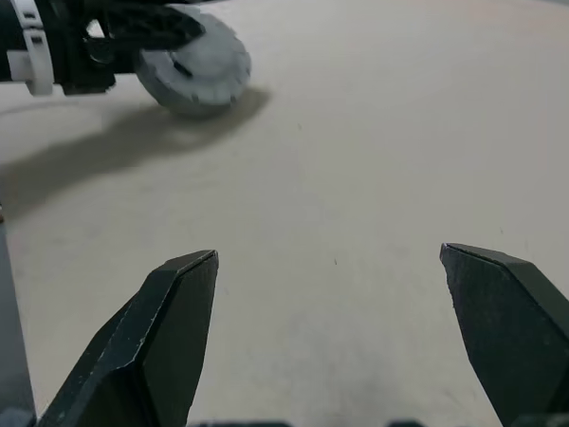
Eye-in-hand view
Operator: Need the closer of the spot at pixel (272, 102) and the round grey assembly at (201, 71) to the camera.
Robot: the round grey assembly at (201, 71)
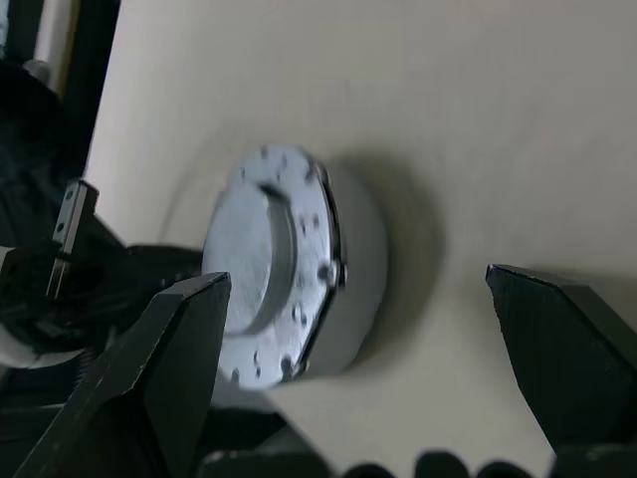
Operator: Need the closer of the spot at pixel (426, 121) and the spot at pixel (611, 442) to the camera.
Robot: the spot at pixel (611, 442)
